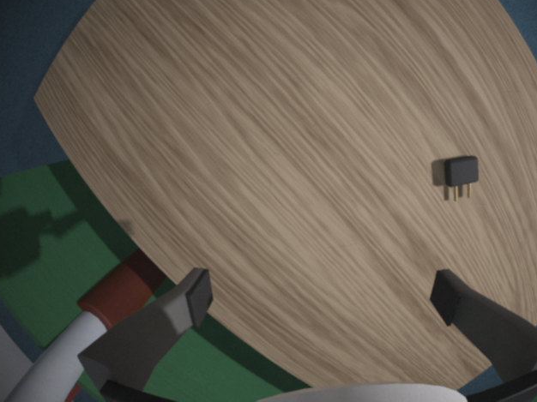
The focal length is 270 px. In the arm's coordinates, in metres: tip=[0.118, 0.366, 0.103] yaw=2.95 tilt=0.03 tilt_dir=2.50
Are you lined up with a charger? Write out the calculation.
Charger: at (461, 173)
Spot straight below the gripper: (310, 197)
Gap right in the picture: about 0.160 m
Gap up in the picture: about 0.031 m
Picture right, in the arm's axes = (cos(yaw), sin(yaw)) = (cos(2.95), sin(2.95)) = (-0.982, 0.190)
Picture up, in the arm's axes = (-sin(yaw), cos(yaw)) = (-0.190, -0.982)
Move = gap right * picture right + gap up * picture up = 0.160 * (-0.982, 0.190) + 0.031 * (-0.190, -0.982) = (-0.163, 0.000) m
Goal = tip + move = (0.118, 0.366) + (-0.163, 0.000) = (-0.045, 0.366) m
Distance to move = sqrt((-0.163)^2 + 0.000^2) = 0.163 m
Lined up (within 0.02 m)? 0.163 >= 0.02, so no
